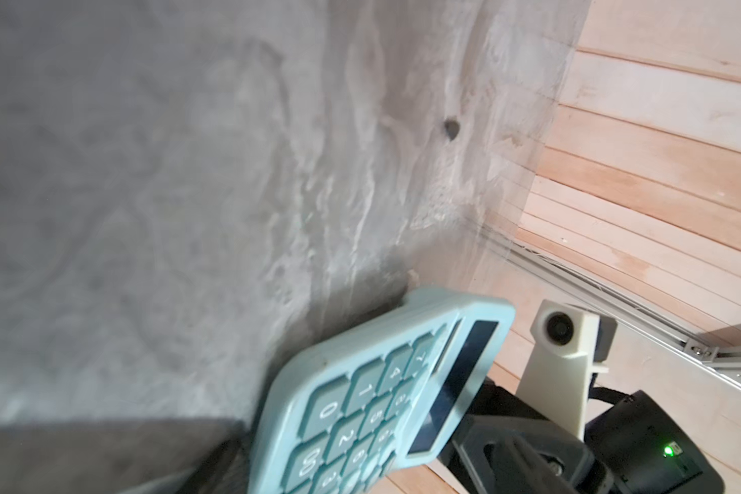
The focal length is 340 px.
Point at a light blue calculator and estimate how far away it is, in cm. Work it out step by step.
Pixel: (367, 403)
Edges: (248, 490), (509, 304)
Size in pixels = sqrt((509 - 248)**2 + (490 - 304)**2) = 320 px
Physical size ~ 11.1 cm
Distance = focal length * physical size / size in pixels = 340 * 11.1 / 320 = 11.8 cm
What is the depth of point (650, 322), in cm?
61.7
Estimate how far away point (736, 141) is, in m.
0.278
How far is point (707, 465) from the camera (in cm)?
21.9
